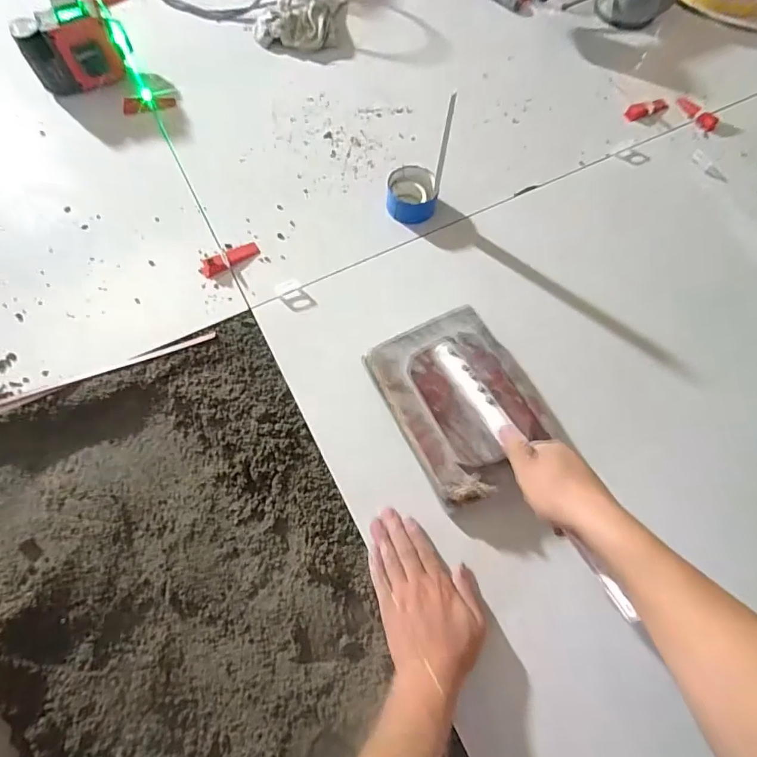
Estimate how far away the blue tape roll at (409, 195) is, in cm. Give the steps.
Opposite edges: (412, 164), (412, 225)
Actual size ≈ 9.1 cm
Size in pixels = 225 - 164 = 61 px
Focal length ≈ 470 px
Depth = focal length * actual size / size in pixels = 470 * 9.1 / 61 = 70.1 cm
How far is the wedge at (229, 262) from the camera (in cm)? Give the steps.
Opposite edges: (200, 272), (257, 245)
Actual size ≈ 9.0 cm
Size in pixels = sqrt((257 - 200)^2 + (272 - 245)^2) = 63 px
Depth = focal length * actual size / size in pixels = 470 * 9.0 / 63 = 67.1 cm
